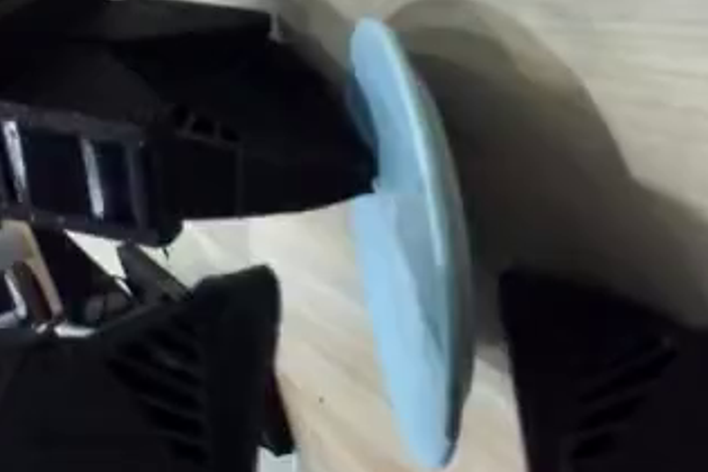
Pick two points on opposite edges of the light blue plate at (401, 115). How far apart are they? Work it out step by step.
True size ≈ 10.0 cm
Opposite edges: (378, 23), (445, 463)
Size in the image = √((445 − 378)² + (463 − 23)²) = 445 px
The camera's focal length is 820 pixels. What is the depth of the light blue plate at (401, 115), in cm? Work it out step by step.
Depth = focal length × true size / size in the image = 820 × 10.0 / 445 = 18.4 cm
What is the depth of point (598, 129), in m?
0.18
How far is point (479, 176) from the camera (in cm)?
21.8
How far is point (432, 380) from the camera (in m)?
0.19
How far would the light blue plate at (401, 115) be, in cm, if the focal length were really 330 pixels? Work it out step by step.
Depth = focal length × true size / size in the image = 330 × 10.0 / 445 = 7.4 cm
